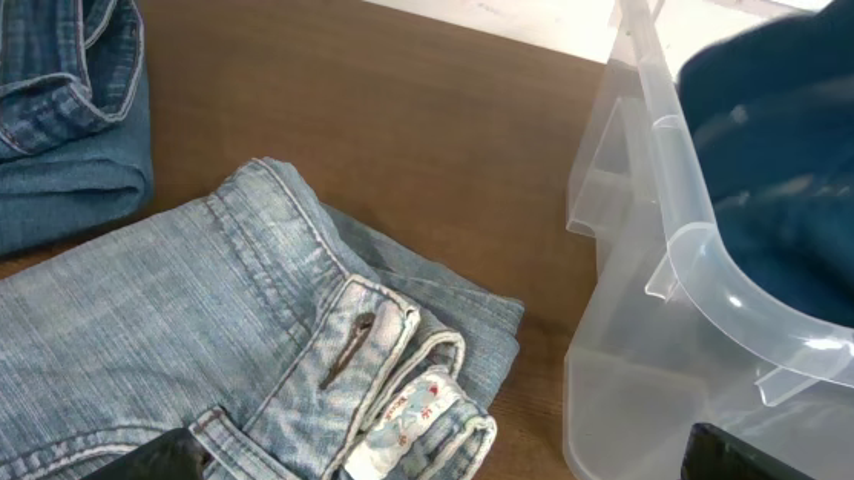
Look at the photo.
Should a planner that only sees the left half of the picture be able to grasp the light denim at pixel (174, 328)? Yes
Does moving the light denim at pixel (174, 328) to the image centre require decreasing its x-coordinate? No
